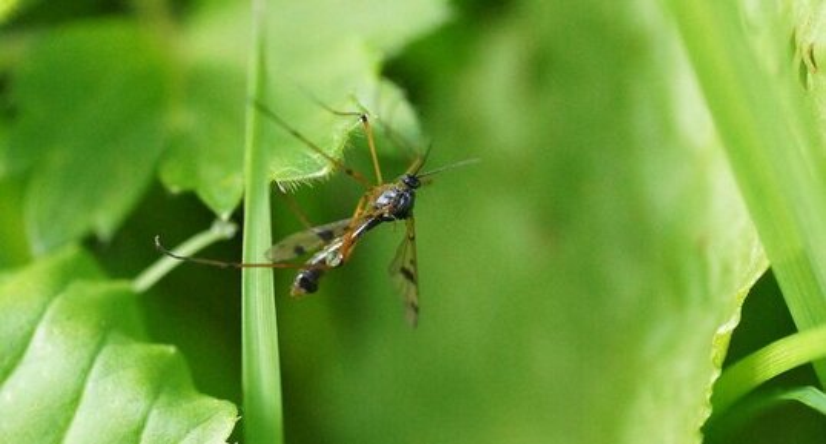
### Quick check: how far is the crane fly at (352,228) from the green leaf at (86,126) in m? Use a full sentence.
Measured in 3D, the distance from the crane fly at (352,228) to the green leaf at (86,126) is 0.019 meters.

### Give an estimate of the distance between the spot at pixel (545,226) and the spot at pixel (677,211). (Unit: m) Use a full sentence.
Between the spot at pixel (545,226) and the spot at pixel (677,211), the distance is 0.010 meters.

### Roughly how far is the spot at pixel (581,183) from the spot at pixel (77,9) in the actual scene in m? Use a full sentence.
Measured in 3D, the distance from the spot at pixel (581,183) to the spot at pixel (77,9) is 0.037 meters.

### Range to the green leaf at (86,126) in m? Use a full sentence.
The camera sees the green leaf at (86,126) at a depth of 0.113 meters.

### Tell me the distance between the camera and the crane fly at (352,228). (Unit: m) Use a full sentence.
Seen from the camera, the crane fly at (352,228) lies at a depth of 0.105 meters.

